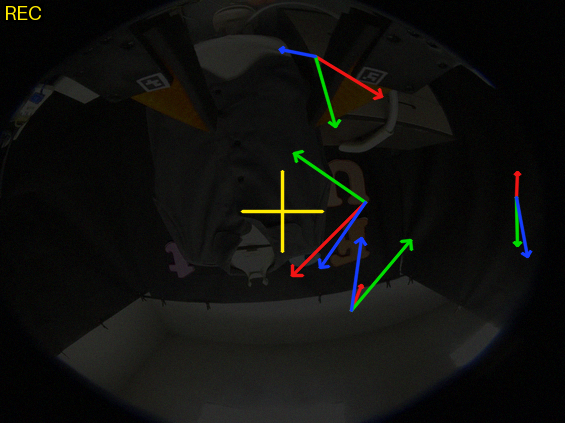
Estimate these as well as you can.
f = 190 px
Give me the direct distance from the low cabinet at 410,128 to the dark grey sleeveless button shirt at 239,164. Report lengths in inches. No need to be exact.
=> approx. 20 in
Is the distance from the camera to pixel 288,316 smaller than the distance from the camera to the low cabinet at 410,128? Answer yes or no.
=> no
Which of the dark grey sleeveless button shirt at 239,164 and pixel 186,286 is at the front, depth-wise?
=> the dark grey sleeveless button shirt at 239,164
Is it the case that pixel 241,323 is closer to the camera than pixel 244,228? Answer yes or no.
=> no
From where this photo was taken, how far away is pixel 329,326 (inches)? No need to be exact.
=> approx. 70 in
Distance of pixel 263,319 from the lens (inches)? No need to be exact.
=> approx. 68 in
